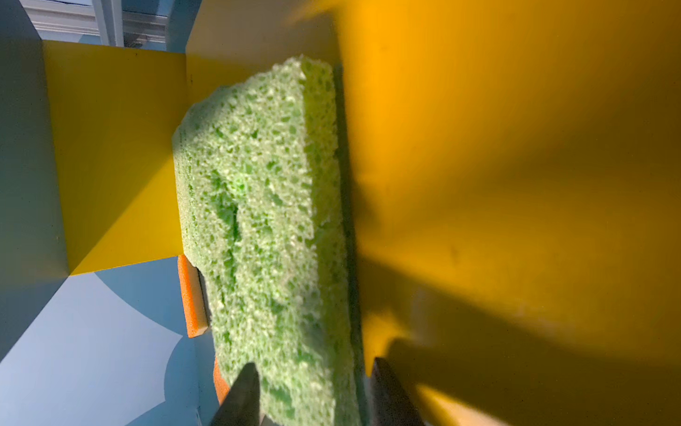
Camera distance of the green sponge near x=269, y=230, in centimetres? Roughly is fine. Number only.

11

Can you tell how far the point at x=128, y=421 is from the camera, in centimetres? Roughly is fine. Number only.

60

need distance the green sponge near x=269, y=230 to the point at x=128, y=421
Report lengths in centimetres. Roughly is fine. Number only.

74

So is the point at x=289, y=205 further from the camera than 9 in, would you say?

No.

